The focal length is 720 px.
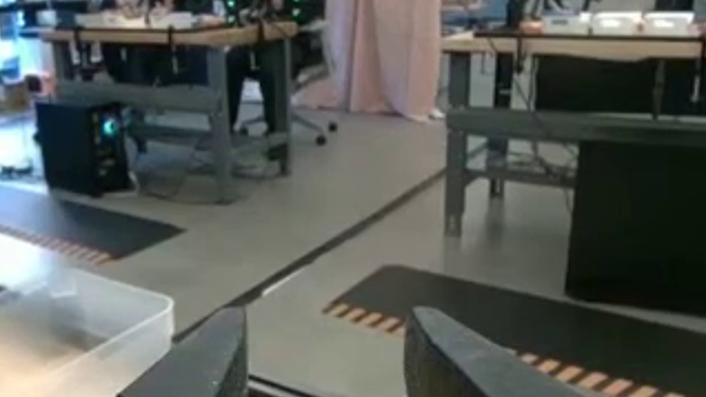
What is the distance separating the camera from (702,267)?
257.2 centimetres

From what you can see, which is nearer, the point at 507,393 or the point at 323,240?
the point at 507,393

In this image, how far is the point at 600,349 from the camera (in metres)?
2.311

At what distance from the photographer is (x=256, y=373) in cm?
47.9

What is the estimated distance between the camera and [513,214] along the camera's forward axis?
3569 mm

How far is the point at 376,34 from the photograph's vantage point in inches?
187.91

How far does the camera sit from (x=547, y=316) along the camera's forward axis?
2541 mm

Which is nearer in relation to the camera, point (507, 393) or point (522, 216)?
point (507, 393)

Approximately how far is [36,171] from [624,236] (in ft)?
10.101

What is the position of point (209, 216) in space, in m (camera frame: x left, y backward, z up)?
(0.726, -3.587, -0.090)

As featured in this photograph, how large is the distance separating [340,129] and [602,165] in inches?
105.07

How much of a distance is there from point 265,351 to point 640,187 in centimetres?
139.6

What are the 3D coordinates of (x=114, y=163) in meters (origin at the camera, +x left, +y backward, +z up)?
(1.272, -3.746, 0.189)

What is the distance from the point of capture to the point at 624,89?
10.016 ft

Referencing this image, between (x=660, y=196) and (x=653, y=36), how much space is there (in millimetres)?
532

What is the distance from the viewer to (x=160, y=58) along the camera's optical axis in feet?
11.313

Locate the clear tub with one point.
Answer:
[1,362]

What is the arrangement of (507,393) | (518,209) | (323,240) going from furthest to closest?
(518,209), (323,240), (507,393)
